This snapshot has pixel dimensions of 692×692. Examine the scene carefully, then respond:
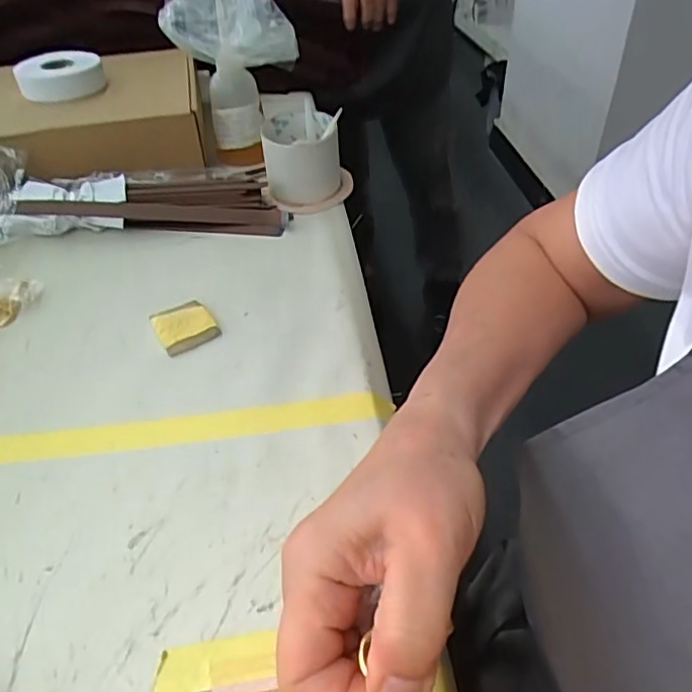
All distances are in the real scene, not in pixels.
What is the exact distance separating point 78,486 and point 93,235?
318 mm

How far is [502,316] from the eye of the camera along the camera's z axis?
340 millimetres

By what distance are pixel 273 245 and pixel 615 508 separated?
43.0 cm

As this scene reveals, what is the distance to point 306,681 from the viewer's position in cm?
20.4

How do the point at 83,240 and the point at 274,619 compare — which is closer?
the point at 274,619

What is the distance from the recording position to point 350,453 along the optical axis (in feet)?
1.27

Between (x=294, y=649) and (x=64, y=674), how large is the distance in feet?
0.55

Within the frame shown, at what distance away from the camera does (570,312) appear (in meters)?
0.38

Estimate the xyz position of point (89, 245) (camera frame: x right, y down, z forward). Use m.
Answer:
(-0.261, -0.103, 0.594)

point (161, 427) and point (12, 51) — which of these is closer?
point (161, 427)

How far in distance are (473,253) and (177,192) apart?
1.50m

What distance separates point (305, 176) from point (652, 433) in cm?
46.7

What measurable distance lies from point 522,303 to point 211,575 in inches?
9.44

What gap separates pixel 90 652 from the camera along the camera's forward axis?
11.99 inches

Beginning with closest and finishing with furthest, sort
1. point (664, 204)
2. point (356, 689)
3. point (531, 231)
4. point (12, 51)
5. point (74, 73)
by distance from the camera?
point (356, 689) < point (664, 204) < point (531, 231) < point (74, 73) < point (12, 51)

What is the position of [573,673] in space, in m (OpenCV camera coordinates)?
(0.089, 0.129, 0.229)

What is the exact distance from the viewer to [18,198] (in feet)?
1.90

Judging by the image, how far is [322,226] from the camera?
61.2 cm

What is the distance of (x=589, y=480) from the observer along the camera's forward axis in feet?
0.81

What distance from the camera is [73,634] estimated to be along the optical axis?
0.31 m

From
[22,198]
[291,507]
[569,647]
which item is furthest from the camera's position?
[22,198]

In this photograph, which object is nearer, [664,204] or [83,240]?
[664,204]

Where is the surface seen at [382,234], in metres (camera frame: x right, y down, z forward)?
(0.106, -0.321, 1.676)
